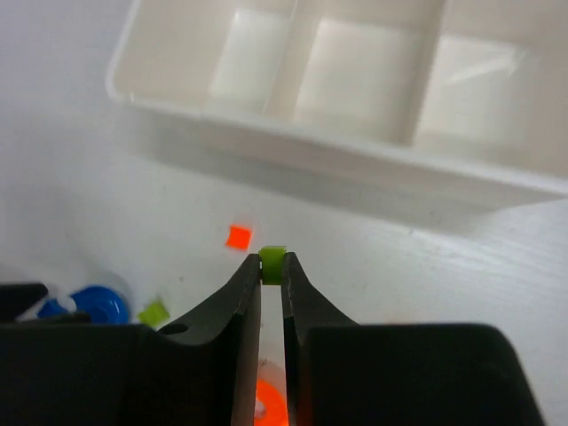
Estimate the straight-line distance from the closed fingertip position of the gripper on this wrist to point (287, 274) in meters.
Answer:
0.034

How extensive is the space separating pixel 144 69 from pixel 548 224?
281 mm

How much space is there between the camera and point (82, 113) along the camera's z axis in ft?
1.011

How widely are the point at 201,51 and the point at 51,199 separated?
18.1 cm

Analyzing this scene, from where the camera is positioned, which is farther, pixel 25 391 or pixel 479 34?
pixel 479 34

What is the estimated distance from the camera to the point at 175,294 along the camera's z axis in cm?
26.9

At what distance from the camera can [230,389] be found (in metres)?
0.067

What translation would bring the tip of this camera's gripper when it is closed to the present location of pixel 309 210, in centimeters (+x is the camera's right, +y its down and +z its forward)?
(2.3, -2.3, 11.2)

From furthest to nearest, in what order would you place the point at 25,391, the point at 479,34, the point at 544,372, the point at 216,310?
the point at 479,34
the point at 544,372
the point at 216,310
the point at 25,391

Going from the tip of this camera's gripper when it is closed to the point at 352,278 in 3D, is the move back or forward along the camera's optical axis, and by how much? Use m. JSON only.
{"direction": "forward", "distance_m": 0.100}

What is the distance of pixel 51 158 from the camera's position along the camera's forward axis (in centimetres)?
30.7

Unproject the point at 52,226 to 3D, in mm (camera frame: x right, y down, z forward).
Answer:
(-199, 10, 297)

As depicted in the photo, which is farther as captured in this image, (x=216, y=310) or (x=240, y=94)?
(x=240, y=94)

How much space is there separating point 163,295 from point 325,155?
16.8 cm

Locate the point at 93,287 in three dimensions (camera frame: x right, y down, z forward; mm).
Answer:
(-146, 54, 265)

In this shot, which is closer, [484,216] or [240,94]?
[484,216]

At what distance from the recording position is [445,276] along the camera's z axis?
0.238m

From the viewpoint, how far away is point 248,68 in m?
0.283

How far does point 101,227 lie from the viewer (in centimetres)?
28.9

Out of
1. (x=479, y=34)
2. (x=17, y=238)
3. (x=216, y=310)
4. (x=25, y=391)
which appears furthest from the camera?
(x=17, y=238)

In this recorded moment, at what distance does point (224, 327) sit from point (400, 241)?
197 mm

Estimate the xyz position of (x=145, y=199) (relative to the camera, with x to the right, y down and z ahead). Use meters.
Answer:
(-0.115, -0.013, 0.285)

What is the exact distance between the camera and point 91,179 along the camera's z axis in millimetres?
297

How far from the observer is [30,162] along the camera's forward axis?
0.310 meters

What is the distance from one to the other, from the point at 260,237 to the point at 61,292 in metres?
0.174

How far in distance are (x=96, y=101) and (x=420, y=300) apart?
0.312 meters

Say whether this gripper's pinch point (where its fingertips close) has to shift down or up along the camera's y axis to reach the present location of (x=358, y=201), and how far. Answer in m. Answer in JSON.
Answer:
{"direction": "up", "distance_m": 0.030}
